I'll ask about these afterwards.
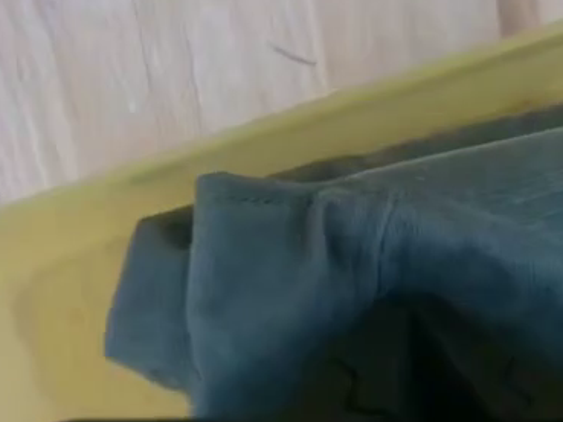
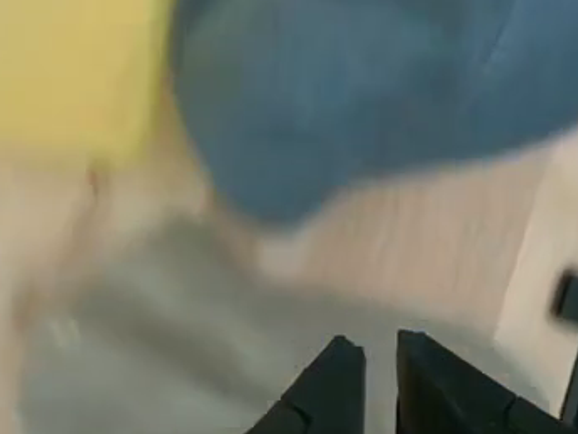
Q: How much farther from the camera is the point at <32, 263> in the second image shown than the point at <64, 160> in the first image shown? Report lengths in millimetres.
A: 83
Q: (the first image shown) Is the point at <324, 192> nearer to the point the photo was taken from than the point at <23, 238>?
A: yes
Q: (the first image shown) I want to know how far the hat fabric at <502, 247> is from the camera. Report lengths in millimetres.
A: 93
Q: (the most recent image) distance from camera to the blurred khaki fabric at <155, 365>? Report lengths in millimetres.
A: 230
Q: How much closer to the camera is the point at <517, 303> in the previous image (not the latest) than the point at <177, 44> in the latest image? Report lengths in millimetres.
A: 139
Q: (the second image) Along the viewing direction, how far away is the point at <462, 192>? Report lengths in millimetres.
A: 251
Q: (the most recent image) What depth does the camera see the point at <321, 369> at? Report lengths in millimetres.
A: 85
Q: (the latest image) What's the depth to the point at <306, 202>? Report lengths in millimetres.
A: 239
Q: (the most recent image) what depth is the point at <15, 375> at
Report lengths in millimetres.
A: 222
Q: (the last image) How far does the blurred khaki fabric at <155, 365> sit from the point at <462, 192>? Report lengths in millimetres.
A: 158
